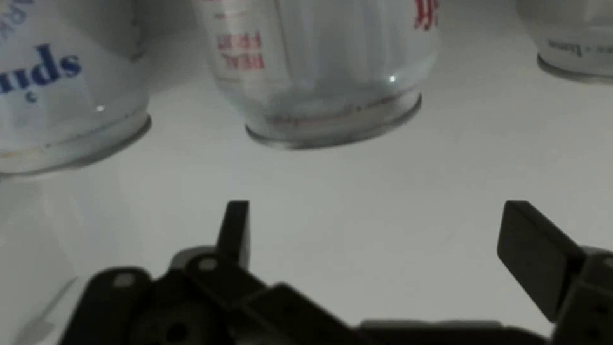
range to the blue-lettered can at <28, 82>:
12cm
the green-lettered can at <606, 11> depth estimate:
12cm
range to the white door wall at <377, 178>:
20cm
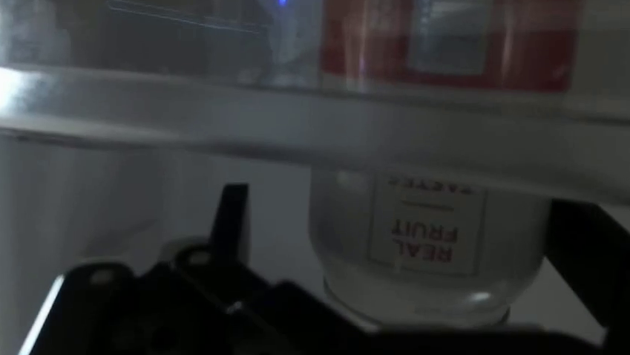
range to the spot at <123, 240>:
21cm
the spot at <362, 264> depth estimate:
14cm
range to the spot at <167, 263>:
12cm
